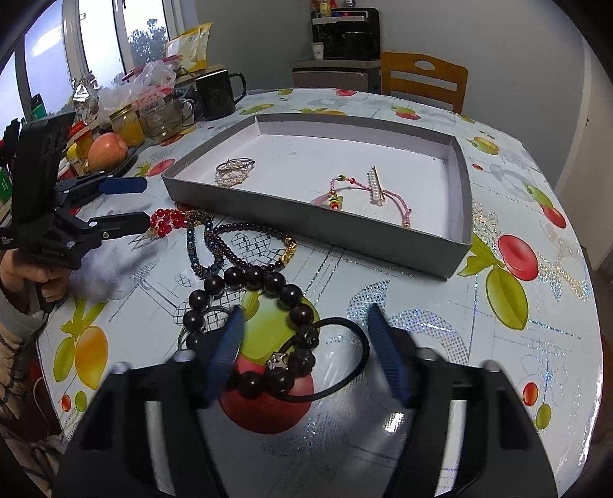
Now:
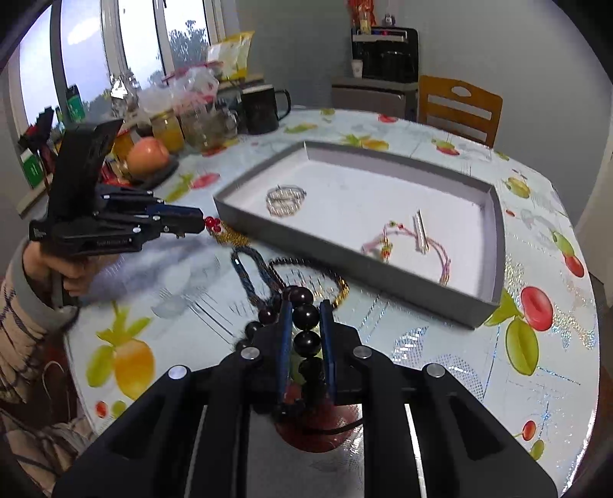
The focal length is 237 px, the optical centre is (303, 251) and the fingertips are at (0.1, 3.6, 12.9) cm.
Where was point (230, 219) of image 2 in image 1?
[179, 195]
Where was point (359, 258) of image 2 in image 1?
[307, 211]
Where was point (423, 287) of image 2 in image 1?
[380, 234]
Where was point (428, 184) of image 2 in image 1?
[385, 143]
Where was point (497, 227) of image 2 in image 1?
[461, 172]
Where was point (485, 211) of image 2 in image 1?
[449, 164]
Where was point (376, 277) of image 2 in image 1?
[327, 232]
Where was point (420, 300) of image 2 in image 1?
[379, 251]
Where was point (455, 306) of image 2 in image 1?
[421, 255]
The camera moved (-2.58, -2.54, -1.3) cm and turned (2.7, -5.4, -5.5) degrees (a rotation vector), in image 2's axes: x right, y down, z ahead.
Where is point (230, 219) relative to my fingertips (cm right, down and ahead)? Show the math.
Same point in image 1: (179, 195)
Lens distortion: too large to triangulate
Depth ≈ 25.3 cm
Right of the camera ≈ -8.1 cm
Down from the camera ≈ -3.6 cm
Offset = (right, down, depth) − fingertips = (-8.1, -3.6, 25.3) − (0.1, 3.6, 12.9) = (-8.2, -7.2, 12.4) cm
Between the fingers? no
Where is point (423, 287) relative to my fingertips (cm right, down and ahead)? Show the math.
Same point in image 1: (380, 234)
Lens distortion: too large to triangulate
Depth ≈ 14.9 cm
Right of the camera ≈ 8.4 cm
Down from the camera ≈ 2.5 cm
Offset = (right, down, depth) − fingertips = (8.4, 2.5, 14.9) − (0.1, 3.6, 12.9) = (8.3, -1.1, 2.0) cm
Between the fingers? no
